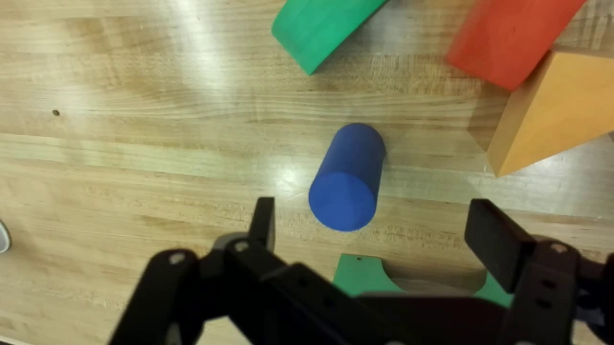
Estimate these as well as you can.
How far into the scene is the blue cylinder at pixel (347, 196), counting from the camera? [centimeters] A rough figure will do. Somewhere near 19 centimeters.
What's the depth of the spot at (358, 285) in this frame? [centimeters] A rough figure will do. Maybe 27 centimeters.
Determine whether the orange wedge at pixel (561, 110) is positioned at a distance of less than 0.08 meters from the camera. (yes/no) No.
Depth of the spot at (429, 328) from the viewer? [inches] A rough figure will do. The depth is 3 inches.
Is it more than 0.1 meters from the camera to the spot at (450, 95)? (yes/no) Yes.
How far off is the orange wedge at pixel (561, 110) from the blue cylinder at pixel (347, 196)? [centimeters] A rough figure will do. It's about 12 centimeters.
